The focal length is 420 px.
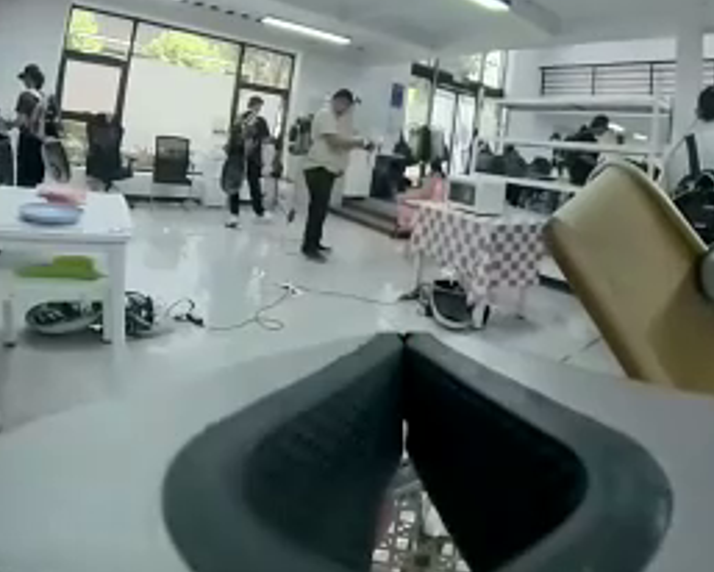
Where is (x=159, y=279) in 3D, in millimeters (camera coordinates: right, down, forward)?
(-1446, 8, 3070)

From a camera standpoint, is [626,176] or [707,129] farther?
[707,129]

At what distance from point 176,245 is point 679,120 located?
4.763m

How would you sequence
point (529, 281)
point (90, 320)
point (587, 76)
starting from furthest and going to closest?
point (587, 76)
point (529, 281)
point (90, 320)

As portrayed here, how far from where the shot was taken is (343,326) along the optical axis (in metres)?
2.824

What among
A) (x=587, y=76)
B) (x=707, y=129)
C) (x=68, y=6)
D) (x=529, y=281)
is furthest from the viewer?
(x=587, y=76)

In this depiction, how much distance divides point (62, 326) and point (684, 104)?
15.874 feet

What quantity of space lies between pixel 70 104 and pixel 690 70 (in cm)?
673.1

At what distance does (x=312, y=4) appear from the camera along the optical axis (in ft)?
12.511

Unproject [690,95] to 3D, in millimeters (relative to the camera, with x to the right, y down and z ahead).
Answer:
(2990, -1469, 2785)

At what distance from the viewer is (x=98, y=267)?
1545mm

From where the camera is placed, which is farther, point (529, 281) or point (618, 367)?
point (529, 281)

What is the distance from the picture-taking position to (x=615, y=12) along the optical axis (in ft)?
9.948

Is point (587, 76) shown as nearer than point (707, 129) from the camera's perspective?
No

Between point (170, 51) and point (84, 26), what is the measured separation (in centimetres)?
109.1

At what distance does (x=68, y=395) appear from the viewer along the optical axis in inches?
67.54

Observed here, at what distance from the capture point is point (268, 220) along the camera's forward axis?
540.4 cm

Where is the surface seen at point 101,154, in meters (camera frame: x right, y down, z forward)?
(-3.236, -1.430, 4.711)

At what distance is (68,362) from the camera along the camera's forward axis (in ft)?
6.310

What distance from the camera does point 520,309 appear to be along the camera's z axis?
3179mm

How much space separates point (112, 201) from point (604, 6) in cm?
434.4

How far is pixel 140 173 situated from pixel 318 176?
9.071ft

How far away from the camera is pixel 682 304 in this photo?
0.560 ft
